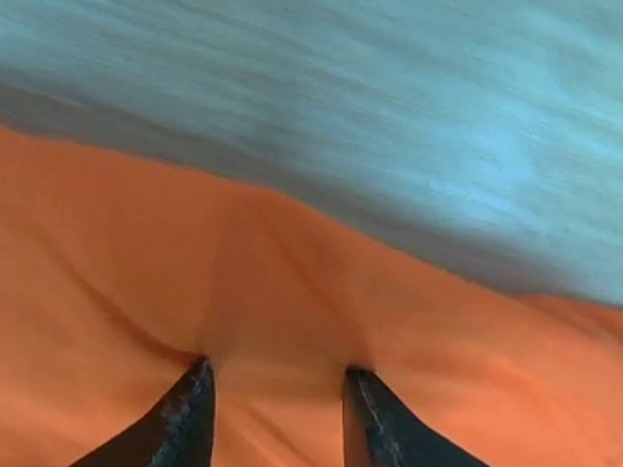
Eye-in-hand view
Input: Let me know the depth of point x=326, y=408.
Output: 0.157 meters
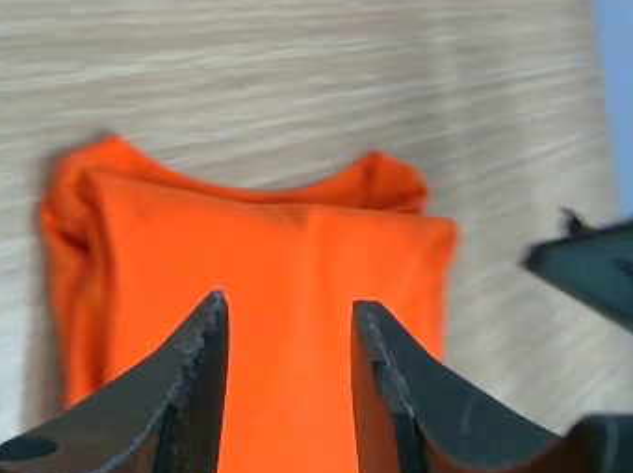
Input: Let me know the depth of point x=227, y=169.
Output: 0.357 meters
